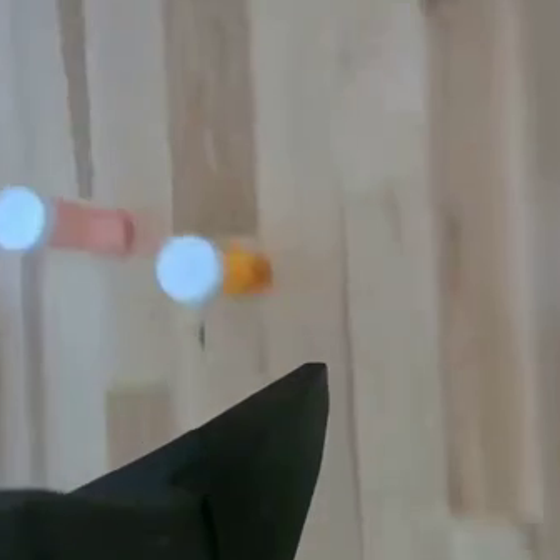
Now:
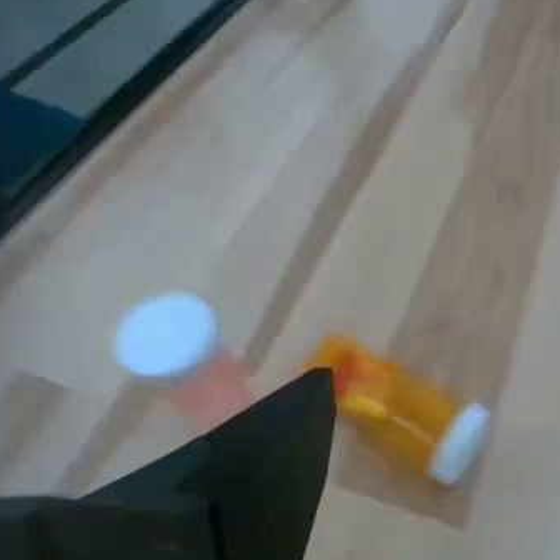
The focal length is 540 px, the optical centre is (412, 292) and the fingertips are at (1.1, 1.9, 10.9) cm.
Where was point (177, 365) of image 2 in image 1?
[34, 238]
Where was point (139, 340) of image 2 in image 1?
[5, 227]
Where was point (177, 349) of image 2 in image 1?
[28, 228]
